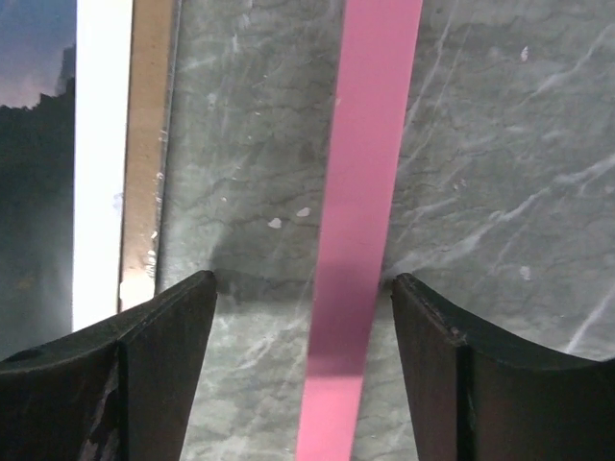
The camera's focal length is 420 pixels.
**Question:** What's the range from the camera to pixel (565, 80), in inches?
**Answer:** 5 inches.

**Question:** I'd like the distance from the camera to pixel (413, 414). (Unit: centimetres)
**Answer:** 12 centimetres.

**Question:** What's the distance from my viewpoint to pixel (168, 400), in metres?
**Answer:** 0.11 metres.

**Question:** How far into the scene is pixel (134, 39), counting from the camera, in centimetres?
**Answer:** 13 centimetres.

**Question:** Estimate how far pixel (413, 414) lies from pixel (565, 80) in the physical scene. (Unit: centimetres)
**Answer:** 11 centimetres.

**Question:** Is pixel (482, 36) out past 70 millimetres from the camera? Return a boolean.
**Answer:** True

